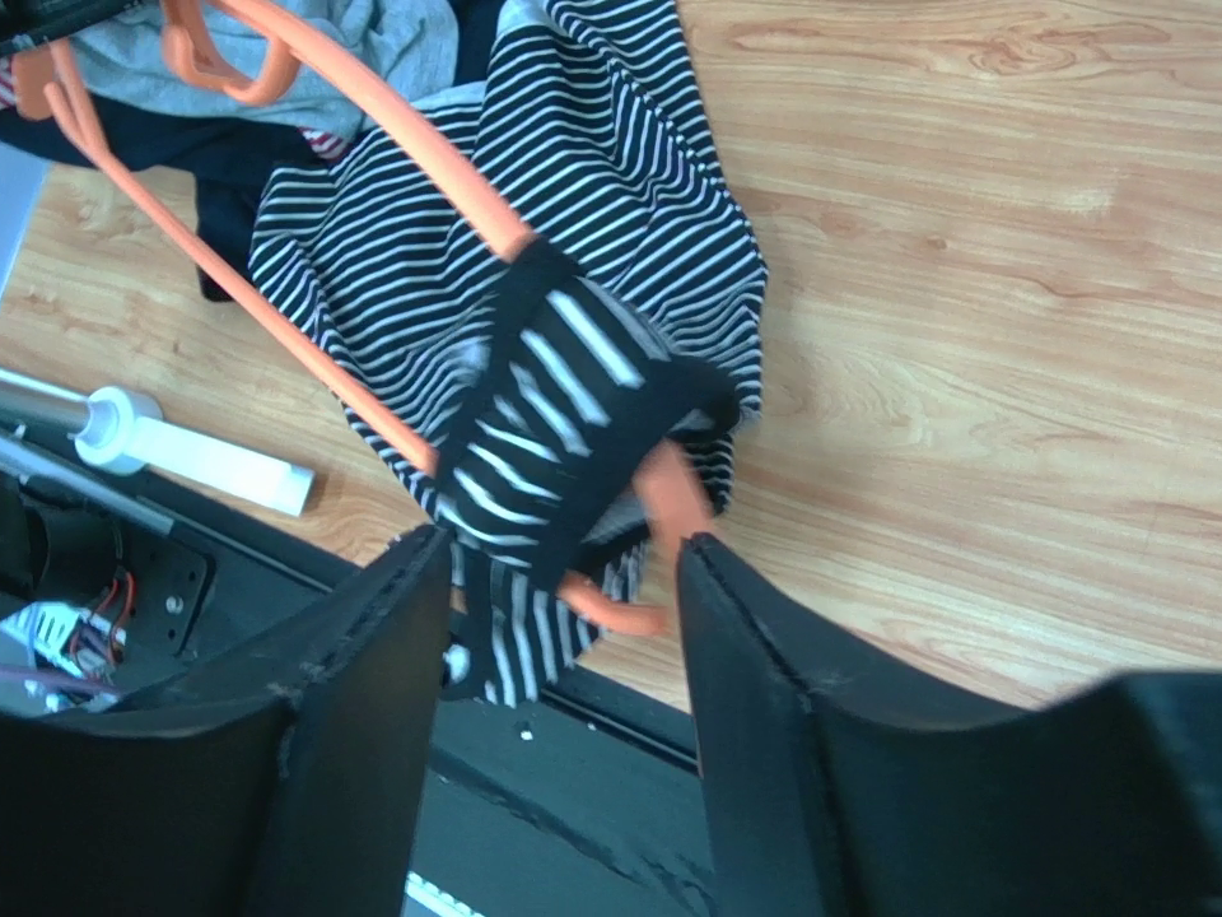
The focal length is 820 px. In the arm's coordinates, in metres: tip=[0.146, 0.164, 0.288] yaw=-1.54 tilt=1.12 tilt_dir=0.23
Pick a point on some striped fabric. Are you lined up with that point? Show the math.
Striped fabric: pixel (579, 129)
Spot straight below the gripper: (777, 594)
Error right in the image ≈ -0.093 m
Error up in the image ≈ 0.263 m
Image right, in the arm's axes = (cos(yaw), sin(yaw)) = (cos(-1.54), sin(-1.54)) = (0.031, -1.000)
Image up, in the arm's axes = (-sin(yaw), cos(yaw)) = (1.000, 0.031)
Move = error right × image right + error up × image up = -0.093 × (0.031, -1.000) + 0.263 × (1.000, 0.031) = (0.260, 0.101) m
Goal = tip + move = (0.146, 0.164) + (0.260, 0.101) = (0.406, 0.265) m
Distance to move = √(0.260² + 0.101²) = 0.279 m
Lined up (within 0.02 m)? 0.279 ≥ 0.02, so no
